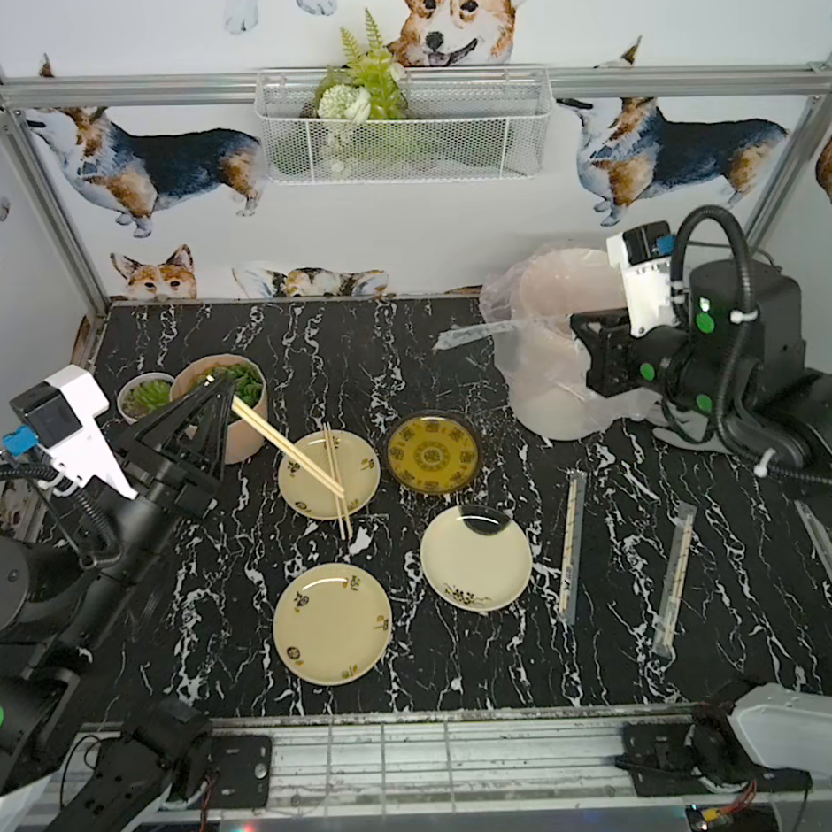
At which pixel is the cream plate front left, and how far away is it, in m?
(330, 618), 0.857 m
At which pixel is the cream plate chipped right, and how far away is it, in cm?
(496, 566), 89.7 cm
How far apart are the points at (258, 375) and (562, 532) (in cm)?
49.5
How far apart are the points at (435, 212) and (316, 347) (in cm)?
31.6
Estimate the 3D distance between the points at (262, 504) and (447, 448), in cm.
29.4
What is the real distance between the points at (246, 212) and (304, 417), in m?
0.376
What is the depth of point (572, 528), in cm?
94.5
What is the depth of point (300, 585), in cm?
88.4
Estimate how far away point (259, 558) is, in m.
0.923
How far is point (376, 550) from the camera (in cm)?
92.9
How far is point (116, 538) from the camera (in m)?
0.447
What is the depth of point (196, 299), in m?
1.273
